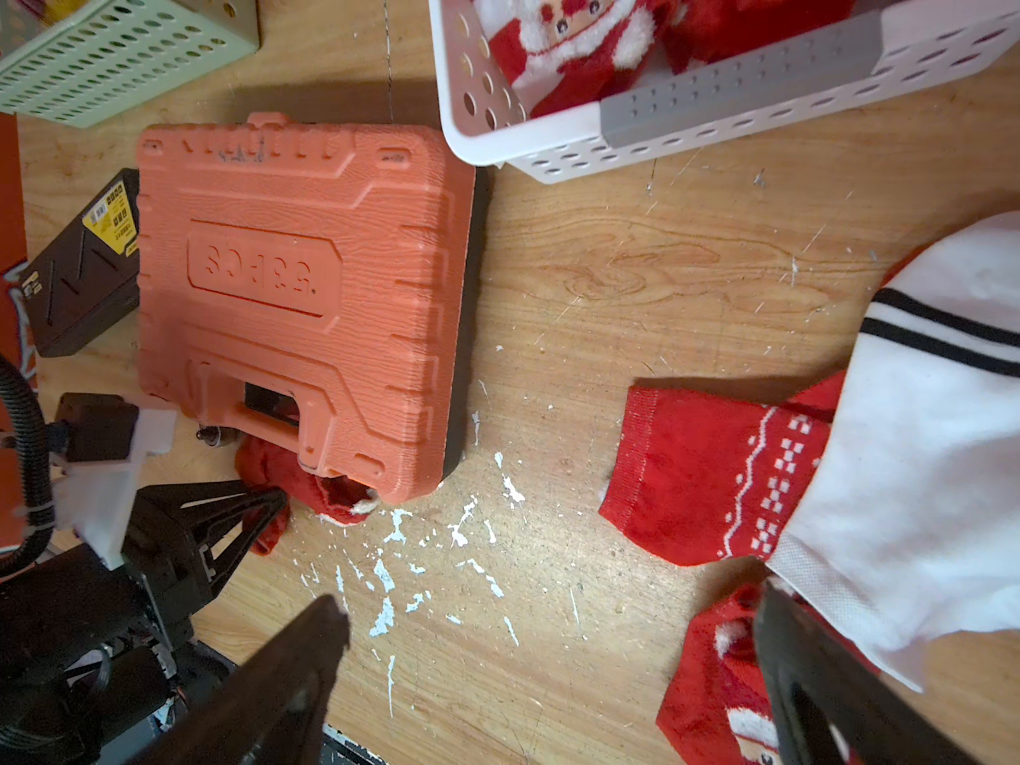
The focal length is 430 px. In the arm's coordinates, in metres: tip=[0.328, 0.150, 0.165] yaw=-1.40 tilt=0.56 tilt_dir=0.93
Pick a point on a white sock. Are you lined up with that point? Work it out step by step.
White sock: pixel (980, 463)
Where the gripper would land: (658, 461)
Gap right in the image ≈ 0.117 m
Gap up in the image ≈ 0.016 m
Image right, in the arm's axes = (cos(yaw), sin(yaw)) = (cos(-1.40), sin(-1.40)) = (0.170, -0.985)
Image up, in the arm's axes = (-sin(yaw), cos(yaw)) = (0.985, 0.170)
Move = gap right × image right + gap up × image up = 0.117 × (0.170, -0.985) + 0.016 × (0.985, 0.170) = (0.036, -0.113) m
Target = tip + move = (0.328, 0.150) + (0.036, -0.113) = (0.364, 0.037) m
Distance to move = √(0.036² + (-0.113)²) = 0.119 m
Lined up (within 0.02 m)? 0.119 ≥ 0.02, so no
